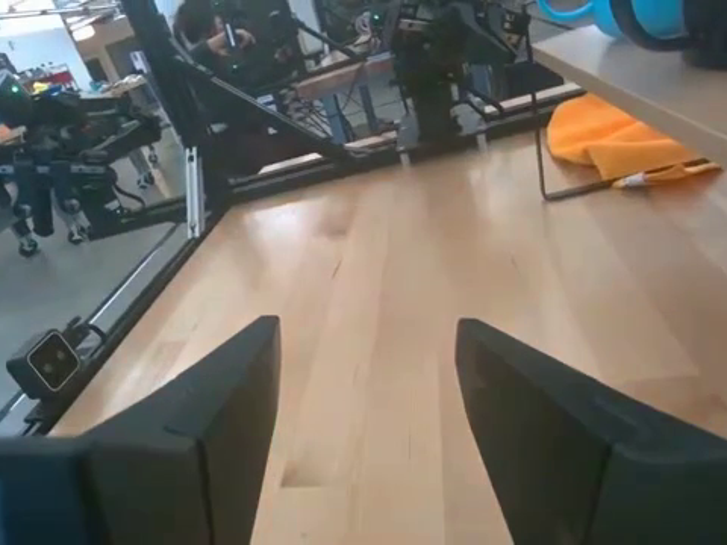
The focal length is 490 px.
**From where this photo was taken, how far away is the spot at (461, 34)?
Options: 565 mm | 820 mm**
565 mm

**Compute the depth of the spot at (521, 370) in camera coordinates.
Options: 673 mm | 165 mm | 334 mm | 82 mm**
82 mm

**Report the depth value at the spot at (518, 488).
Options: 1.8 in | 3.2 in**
3.2 in

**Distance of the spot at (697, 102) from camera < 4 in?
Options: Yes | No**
No

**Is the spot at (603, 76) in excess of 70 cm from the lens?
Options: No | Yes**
No

